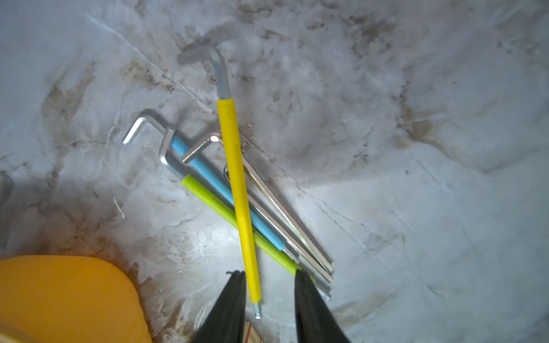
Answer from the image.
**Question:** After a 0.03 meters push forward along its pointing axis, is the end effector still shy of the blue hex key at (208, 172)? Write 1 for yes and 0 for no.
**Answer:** 1

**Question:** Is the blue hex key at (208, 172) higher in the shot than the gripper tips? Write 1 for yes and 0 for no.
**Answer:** 1.

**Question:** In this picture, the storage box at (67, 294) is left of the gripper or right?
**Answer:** It's left for the storage box at (67, 294).

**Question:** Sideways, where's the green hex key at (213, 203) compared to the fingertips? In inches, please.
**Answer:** Approximately 1.6 inches to the left.

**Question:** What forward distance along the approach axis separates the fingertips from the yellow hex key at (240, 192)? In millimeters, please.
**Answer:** 37 millimeters more.

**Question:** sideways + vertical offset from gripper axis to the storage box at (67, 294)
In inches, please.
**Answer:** Move 5.2 inches to the left and 1.4 inches down.

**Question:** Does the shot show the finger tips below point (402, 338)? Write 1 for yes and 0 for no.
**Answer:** 0.

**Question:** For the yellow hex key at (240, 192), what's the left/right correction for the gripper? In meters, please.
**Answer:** Around 0.020 meters to the left.

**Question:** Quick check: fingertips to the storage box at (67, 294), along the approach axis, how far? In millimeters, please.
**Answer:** 14 millimeters ahead.

